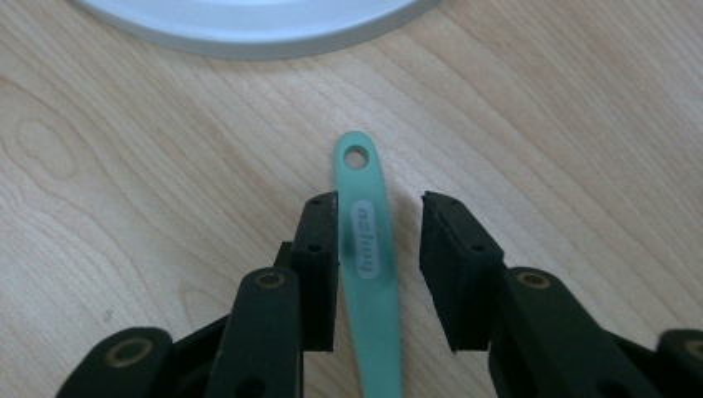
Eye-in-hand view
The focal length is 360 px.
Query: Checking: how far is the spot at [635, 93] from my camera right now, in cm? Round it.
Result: 12cm
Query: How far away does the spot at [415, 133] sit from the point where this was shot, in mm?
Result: 122mm
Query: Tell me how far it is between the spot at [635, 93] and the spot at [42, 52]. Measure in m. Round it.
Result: 0.20m
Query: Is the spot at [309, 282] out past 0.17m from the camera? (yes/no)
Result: No
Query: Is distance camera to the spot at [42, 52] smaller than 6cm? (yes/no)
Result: No
